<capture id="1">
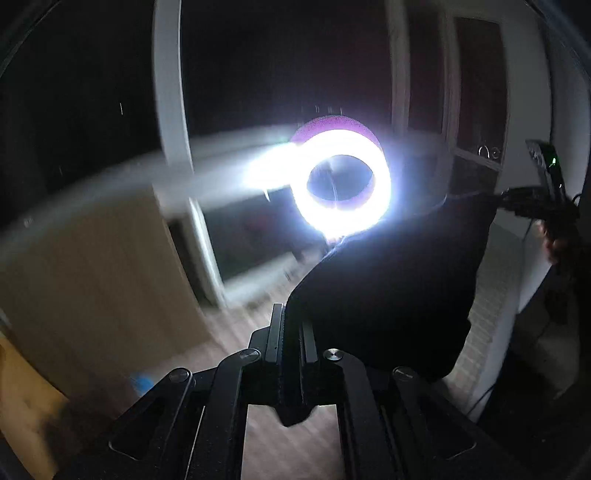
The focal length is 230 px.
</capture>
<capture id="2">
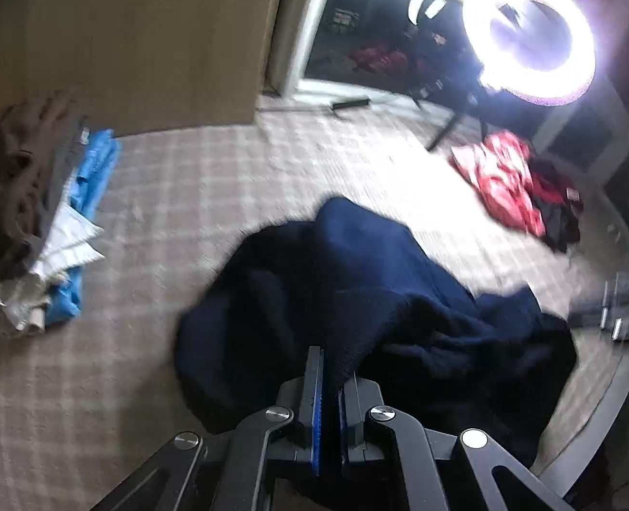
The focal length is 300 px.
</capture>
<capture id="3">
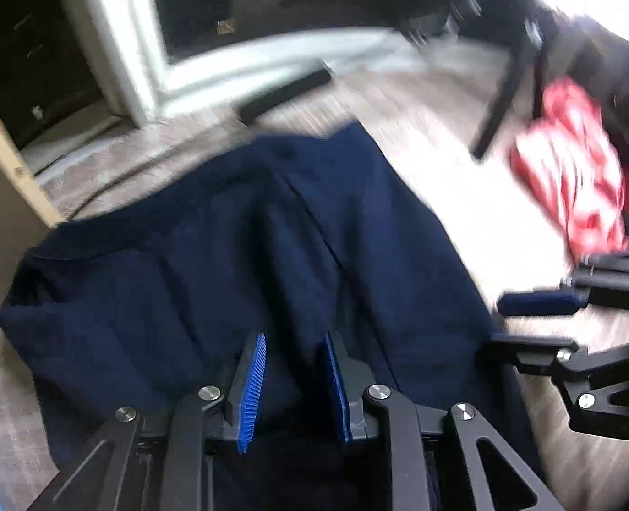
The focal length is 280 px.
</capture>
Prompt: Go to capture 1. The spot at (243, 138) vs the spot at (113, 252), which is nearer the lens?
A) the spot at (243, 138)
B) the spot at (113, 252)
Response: B

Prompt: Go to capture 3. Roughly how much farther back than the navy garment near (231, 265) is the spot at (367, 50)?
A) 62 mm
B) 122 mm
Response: B

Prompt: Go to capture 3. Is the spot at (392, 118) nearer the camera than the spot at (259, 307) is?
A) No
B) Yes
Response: A

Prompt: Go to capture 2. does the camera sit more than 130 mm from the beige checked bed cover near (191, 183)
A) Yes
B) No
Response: A

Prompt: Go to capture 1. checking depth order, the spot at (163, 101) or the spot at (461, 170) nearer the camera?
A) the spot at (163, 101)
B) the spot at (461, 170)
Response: A

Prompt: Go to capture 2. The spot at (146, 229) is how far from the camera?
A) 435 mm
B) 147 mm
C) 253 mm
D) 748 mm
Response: C

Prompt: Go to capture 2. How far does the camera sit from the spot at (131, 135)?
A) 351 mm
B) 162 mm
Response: A

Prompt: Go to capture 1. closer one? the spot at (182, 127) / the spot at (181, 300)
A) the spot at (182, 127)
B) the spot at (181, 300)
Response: A

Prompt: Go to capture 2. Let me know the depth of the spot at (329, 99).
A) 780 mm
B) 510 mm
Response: B

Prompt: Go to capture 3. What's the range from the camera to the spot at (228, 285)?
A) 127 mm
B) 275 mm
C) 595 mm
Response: A

